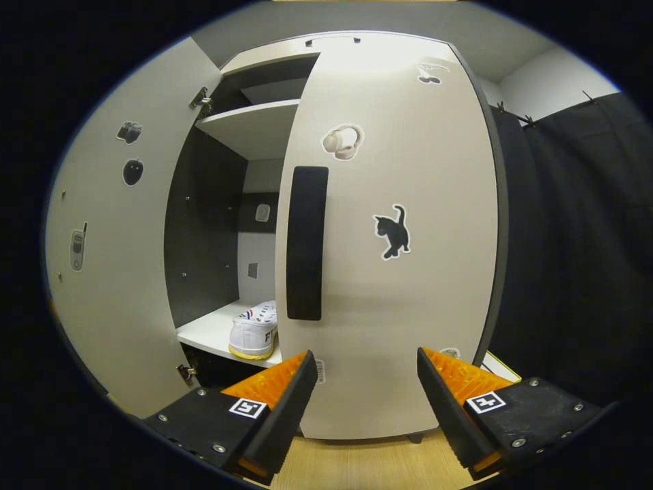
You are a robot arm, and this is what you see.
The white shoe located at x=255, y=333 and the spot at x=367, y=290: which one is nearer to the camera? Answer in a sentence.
Checking the white shoe located at x=255, y=333 against the spot at x=367, y=290, the one with less depth is the spot at x=367, y=290.
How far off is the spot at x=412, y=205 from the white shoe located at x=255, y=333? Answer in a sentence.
From the white shoe located at x=255, y=333 to the spot at x=412, y=205 it is 0.169 metres.
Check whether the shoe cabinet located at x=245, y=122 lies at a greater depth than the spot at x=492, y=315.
Yes
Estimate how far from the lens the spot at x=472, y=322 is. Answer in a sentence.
The distance from the camera to the spot at x=472, y=322 is 0.133 metres.
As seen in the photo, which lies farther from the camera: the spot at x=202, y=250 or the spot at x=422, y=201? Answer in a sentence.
Between the spot at x=202, y=250 and the spot at x=422, y=201, the greater distance from the camera belongs to the spot at x=202, y=250.
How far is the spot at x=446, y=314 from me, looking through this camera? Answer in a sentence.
The range from the camera to the spot at x=446, y=314 is 0.135 metres.
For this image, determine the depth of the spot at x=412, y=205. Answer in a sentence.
The spot at x=412, y=205 appears at a camera distance of 0.137 metres.
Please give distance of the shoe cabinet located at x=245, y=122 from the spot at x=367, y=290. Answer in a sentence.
The distance from the shoe cabinet located at x=245, y=122 to the spot at x=367, y=290 is 0.295 metres.
